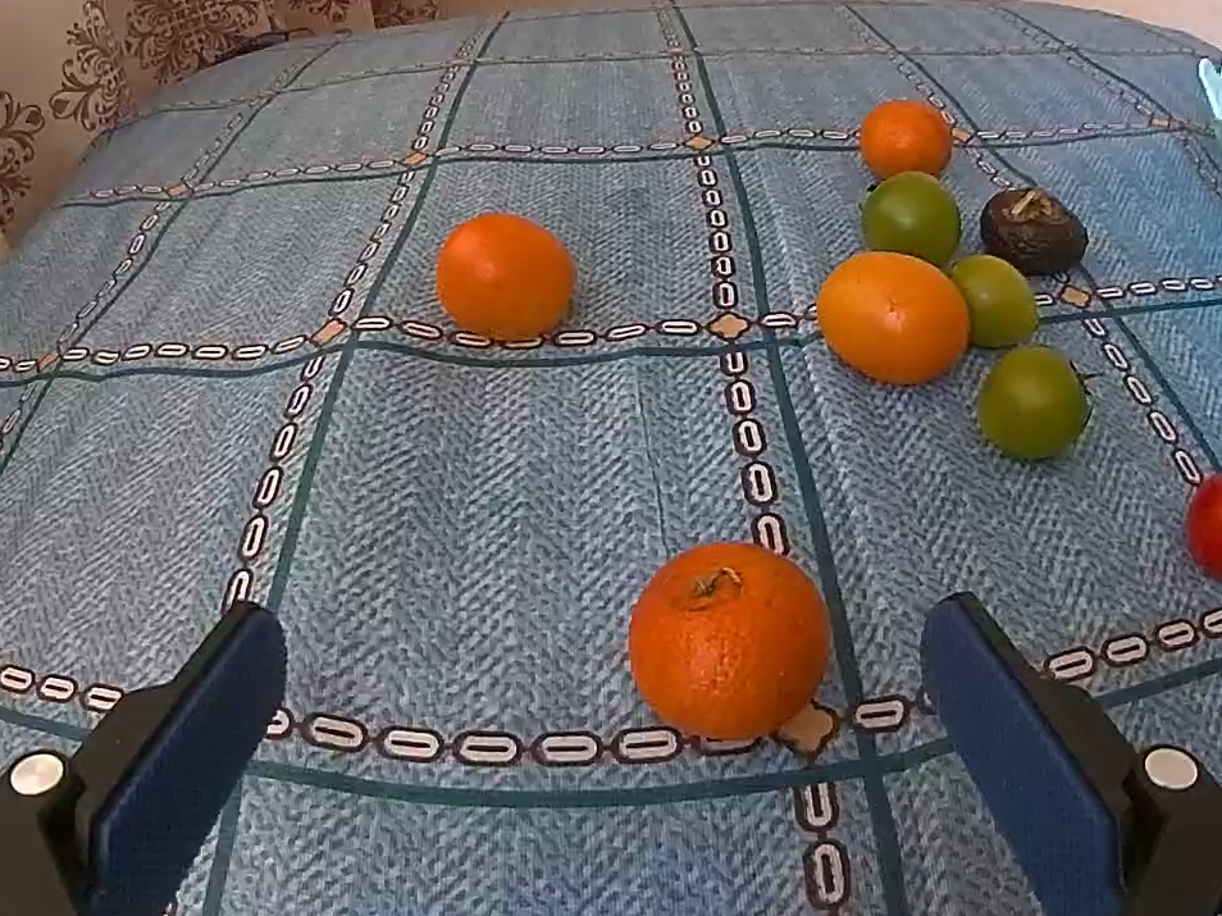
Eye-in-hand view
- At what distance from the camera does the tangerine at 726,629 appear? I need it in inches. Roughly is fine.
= 5
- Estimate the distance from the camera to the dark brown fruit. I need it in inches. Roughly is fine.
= 9
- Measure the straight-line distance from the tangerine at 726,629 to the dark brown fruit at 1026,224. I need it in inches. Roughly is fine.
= 8
